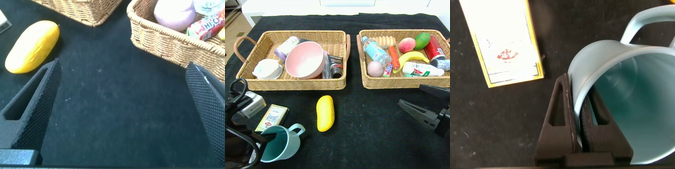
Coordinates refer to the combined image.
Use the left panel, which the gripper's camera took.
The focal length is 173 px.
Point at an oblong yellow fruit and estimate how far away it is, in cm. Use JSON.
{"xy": [33, 46], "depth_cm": 30.2}
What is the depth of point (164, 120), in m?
0.236
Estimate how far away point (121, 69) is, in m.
0.288
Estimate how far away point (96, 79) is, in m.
0.290
